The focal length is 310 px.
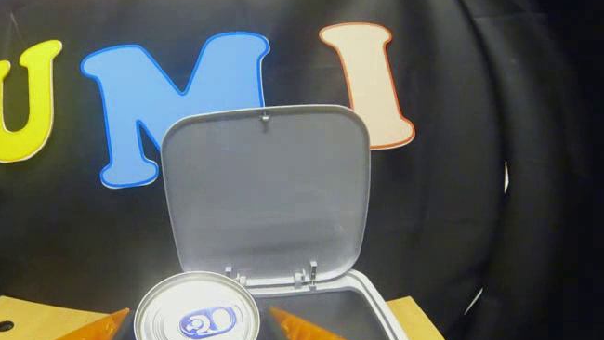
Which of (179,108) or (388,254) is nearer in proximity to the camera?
(179,108)

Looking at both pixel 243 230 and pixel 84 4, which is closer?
pixel 243 230

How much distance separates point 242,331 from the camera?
0.374ft

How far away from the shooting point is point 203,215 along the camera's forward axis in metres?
0.265

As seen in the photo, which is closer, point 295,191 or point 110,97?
point 295,191

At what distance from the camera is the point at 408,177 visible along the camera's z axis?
574mm

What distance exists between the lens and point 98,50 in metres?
0.423

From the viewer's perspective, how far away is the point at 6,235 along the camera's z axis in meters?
0.383

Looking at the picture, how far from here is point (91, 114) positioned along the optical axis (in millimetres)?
430

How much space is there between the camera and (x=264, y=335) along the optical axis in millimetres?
119

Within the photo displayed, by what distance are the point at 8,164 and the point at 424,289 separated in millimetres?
983

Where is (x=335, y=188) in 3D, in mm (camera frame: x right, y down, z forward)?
(33, 19, 282)

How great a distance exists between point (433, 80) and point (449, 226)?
1.136ft

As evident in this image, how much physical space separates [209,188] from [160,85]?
0.314 meters

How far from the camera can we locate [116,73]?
435mm

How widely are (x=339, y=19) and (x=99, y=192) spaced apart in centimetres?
60.1

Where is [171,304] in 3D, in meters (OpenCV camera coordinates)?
(-0.057, 0.073, 0.117)

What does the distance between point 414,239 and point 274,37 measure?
1.715ft

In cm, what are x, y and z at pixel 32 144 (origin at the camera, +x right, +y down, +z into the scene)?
(-50.6, -7.0, 39.7)

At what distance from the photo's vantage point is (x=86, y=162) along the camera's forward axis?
0.433m

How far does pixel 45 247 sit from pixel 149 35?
53.8 centimetres
